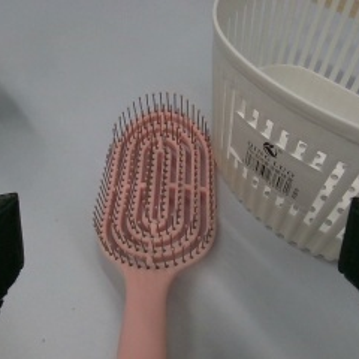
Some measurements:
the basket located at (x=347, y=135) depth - 11.6 cm.
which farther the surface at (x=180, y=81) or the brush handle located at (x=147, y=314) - The surface at (x=180, y=81).
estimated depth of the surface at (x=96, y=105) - 27.1 cm.
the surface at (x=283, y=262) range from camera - 18.9 cm.
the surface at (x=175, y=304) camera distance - 17.7 cm.
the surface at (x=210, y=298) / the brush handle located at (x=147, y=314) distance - 4.1 cm.
